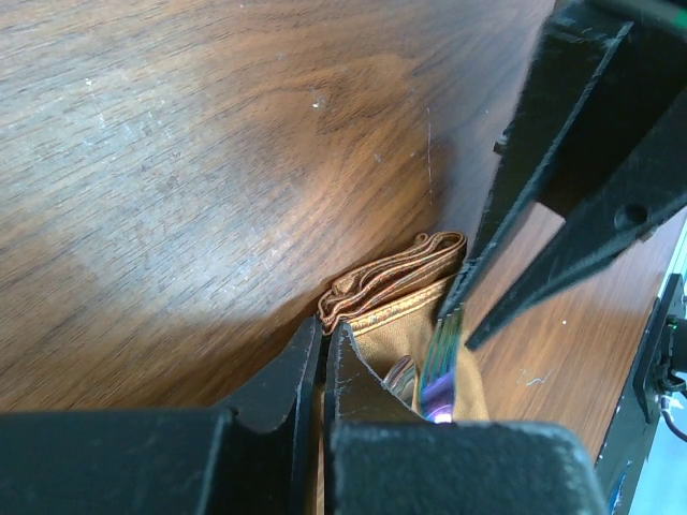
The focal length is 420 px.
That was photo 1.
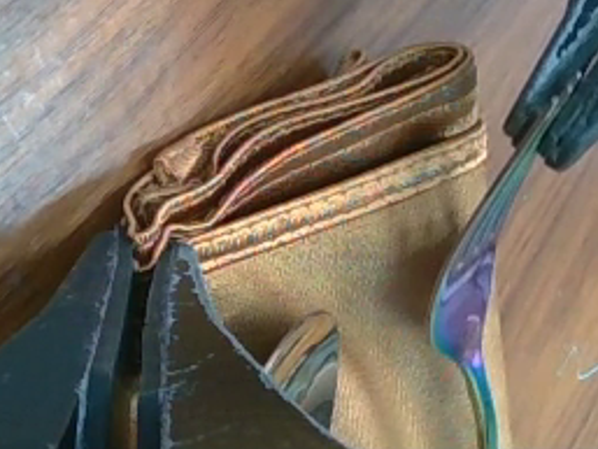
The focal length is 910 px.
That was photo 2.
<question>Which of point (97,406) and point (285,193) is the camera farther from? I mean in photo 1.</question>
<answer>point (285,193)</answer>
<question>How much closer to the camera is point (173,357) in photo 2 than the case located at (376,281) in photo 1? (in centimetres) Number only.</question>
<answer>6.6</answer>
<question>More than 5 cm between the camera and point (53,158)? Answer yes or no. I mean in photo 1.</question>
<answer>Yes</answer>
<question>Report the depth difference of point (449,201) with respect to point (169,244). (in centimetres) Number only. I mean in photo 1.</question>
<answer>8.9</answer>
